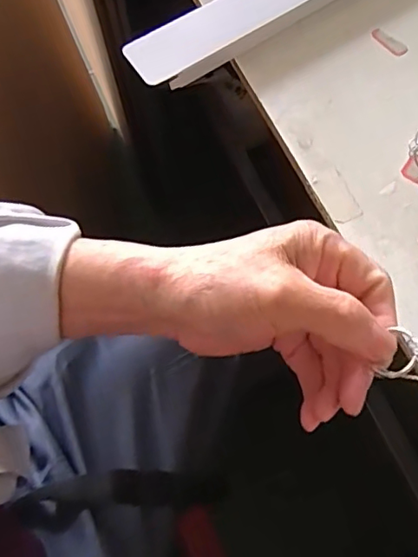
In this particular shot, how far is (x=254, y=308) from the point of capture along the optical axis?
0.834 ft

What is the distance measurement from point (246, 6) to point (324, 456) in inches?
21.97

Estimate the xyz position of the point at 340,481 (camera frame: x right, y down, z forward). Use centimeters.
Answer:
(17.1, 25.4, 71.2)

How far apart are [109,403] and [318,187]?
0.833 ft

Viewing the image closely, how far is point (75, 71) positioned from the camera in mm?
1169

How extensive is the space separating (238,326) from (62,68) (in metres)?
1.074

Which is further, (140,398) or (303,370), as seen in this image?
(140,398)

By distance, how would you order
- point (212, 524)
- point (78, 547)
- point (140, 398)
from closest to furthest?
1. point (78, 547)
2. point (140, 398)
3. point (212, 524)

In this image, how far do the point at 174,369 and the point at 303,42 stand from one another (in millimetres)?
316

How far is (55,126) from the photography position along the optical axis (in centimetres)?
126.8

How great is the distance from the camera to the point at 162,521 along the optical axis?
1.522 ft

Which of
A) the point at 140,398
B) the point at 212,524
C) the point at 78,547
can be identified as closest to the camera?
the point at 78,547

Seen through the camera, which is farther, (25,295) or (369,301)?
(25,295)

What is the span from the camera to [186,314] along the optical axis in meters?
0.274

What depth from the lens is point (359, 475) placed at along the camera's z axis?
708mm

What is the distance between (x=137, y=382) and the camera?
0.498m

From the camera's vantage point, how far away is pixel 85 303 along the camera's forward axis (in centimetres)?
30.4

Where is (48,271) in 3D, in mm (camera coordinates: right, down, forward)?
(-85, -6, 303)

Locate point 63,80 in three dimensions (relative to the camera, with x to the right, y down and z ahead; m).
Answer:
(-0.322, -0.443, 1.186)

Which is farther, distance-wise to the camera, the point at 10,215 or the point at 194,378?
the point at 194,378

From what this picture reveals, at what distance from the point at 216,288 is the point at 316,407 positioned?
0.085 metres

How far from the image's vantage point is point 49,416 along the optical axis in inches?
17.94

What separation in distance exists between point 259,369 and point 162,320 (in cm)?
45.6
